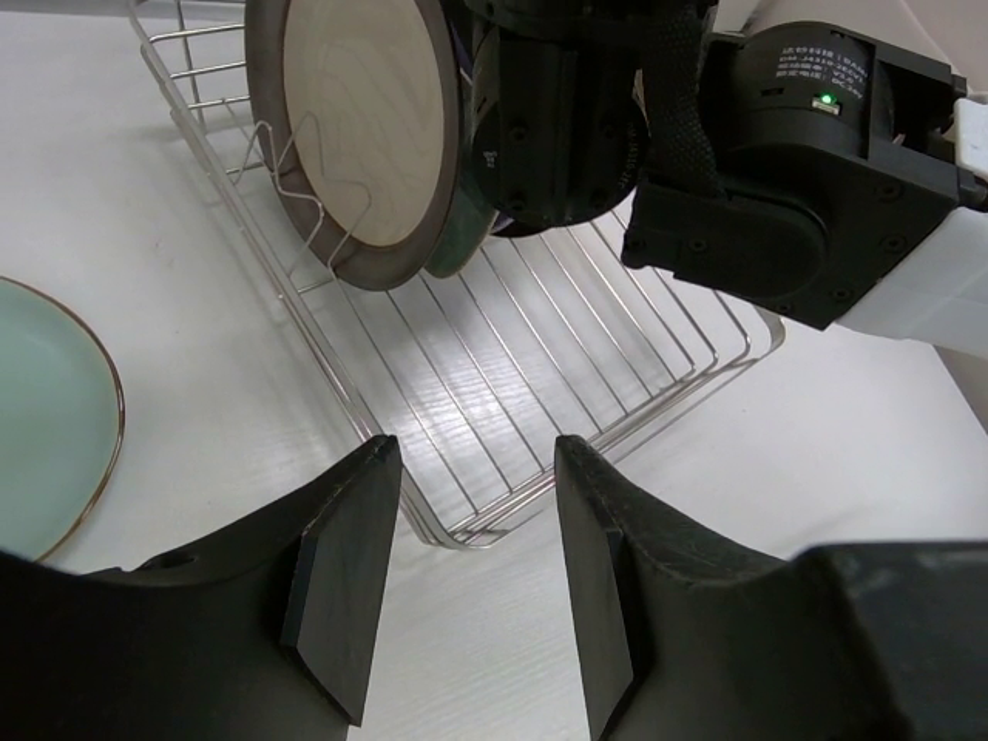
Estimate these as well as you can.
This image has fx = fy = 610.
> Tell me if the pale green plate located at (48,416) is further right than the fingers. Reply YES or NO.
NO
> Give the along-axis distance from the fingertip plane to the pale green plate. (Unit: inches)
Around 4.7 inches to go.
